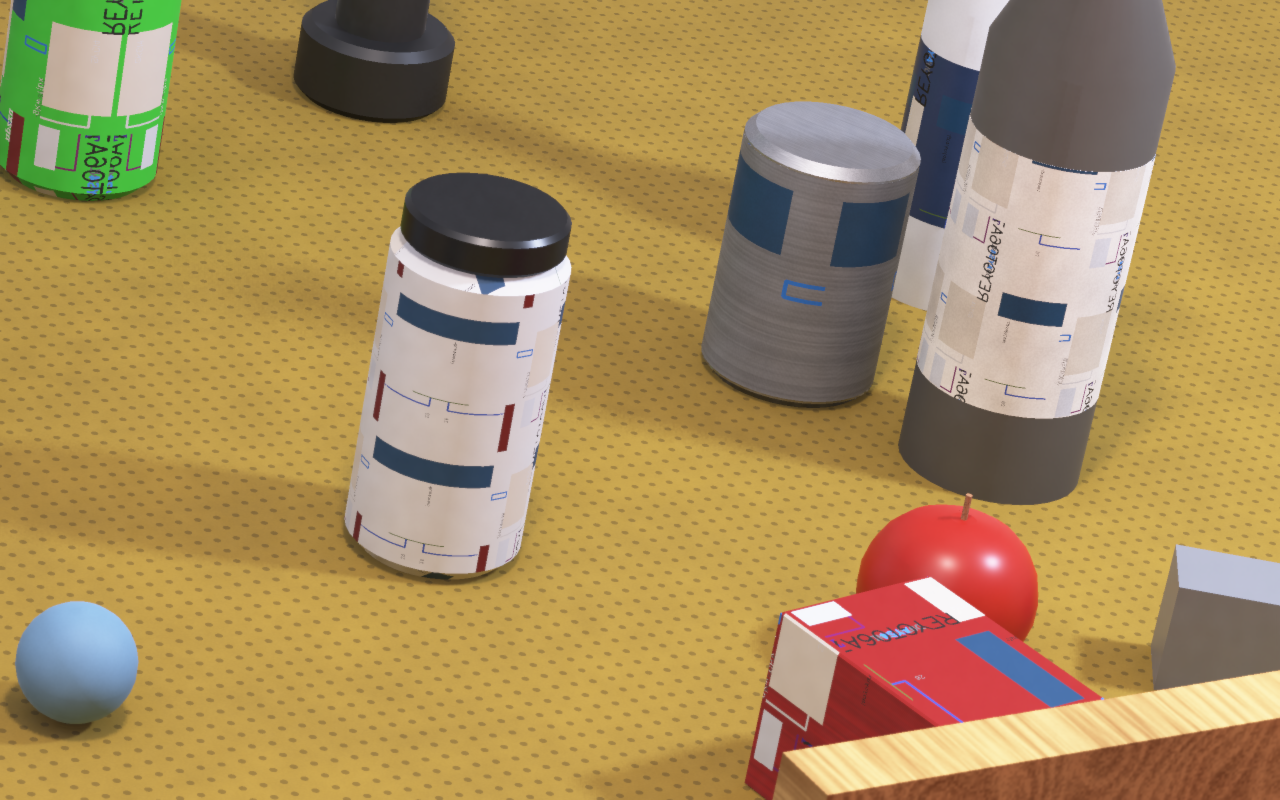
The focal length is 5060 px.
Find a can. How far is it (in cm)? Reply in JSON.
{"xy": [810, 254], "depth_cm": 207.2}
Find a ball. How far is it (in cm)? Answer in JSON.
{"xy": [76, 662], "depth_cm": 175.3}
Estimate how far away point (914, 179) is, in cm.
208.3
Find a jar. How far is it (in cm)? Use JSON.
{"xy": [459, 375], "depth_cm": 187.5}
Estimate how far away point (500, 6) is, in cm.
244.9
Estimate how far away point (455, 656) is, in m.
1.87
